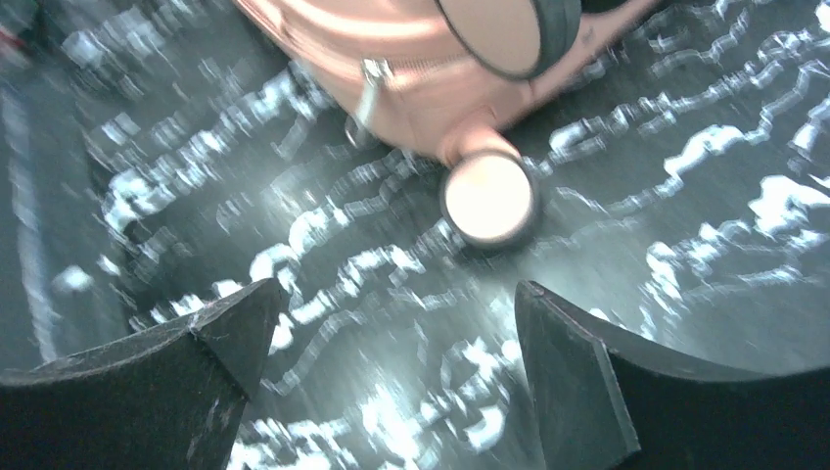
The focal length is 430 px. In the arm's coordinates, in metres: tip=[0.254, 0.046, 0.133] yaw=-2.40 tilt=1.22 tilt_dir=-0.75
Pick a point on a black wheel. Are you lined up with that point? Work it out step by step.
Black wheel: pixel (517, 33)
Going straight down, the gripper lands at: (441, 333)
Offset right in the picture ~ 0.047 m
Offset up in the picture ~ 0.064 m
Picture right, in the arm's axes = (cos(yaw), sin(yaw)) = (cos(-2.40), sin(-2.40)) = (-0.737, -0.675)
Picture up, in the arm's axes = (-sin(yaw), cos(yaw)) = (0.675, -0.737)
Move = offset right * picture right + offset up * picture up = 0.047 * (-0.737, -0.675) + 0.064 * (0.675, -0.737) = (0.009, -0.079) m
Target = tip + move = (0.254, 0.046) + (0.009, -0.079) = (0.263, -0.033) m
Length of the move = sqrt(0.009**2 + (-0.079)**2) = 0.080 m
Lined up (within 0.02 m)? 0.080 >= 0.02, so no
